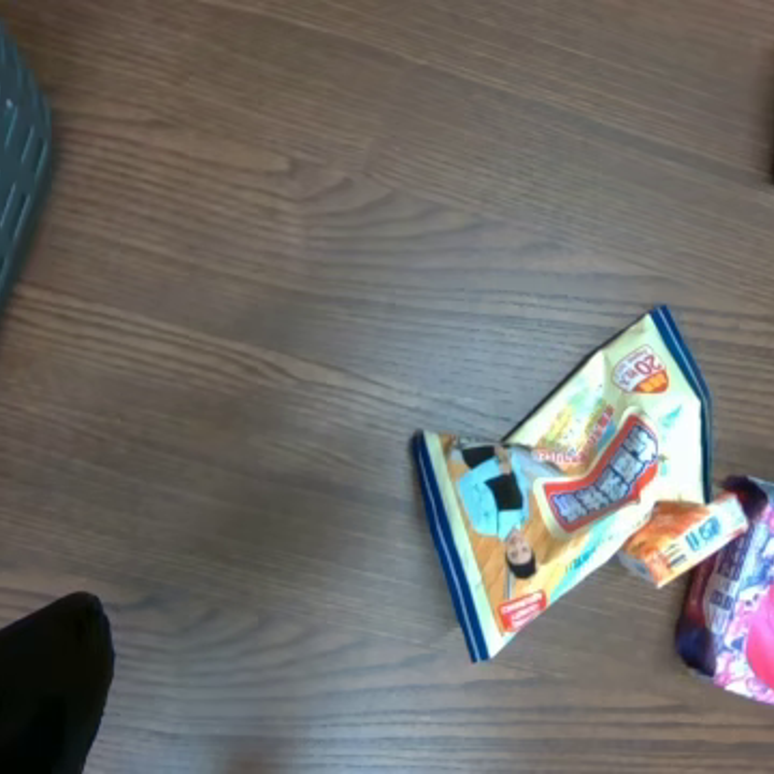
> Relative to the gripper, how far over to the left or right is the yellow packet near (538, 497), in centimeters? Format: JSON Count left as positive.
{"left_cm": -4.2}
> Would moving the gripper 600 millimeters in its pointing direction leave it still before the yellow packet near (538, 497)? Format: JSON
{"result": false}
